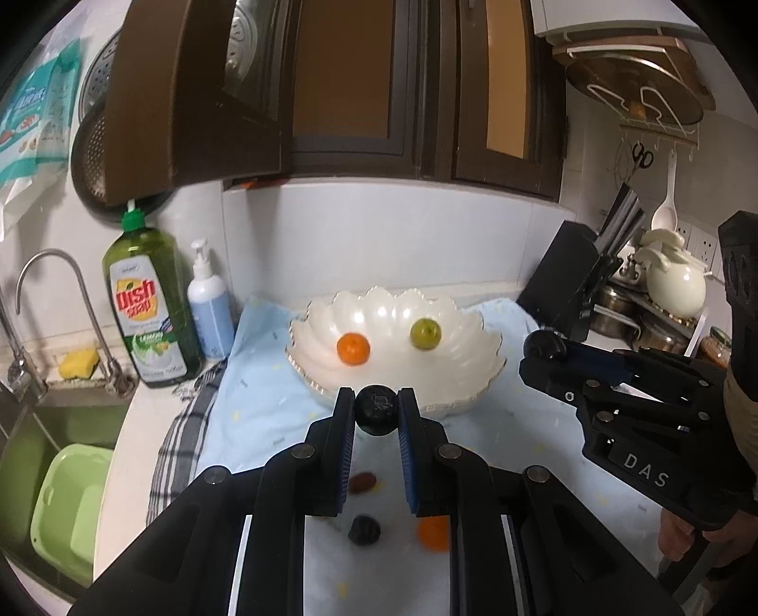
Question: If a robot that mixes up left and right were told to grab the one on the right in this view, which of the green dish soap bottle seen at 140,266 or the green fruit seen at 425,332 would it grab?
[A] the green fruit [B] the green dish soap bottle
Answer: B

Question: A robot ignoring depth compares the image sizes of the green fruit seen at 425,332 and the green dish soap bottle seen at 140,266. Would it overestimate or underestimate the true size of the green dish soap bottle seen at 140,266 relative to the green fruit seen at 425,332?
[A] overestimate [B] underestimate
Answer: A

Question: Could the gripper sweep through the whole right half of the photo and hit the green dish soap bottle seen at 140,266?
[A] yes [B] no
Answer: B

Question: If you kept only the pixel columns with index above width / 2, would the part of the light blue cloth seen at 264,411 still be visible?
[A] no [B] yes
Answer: A

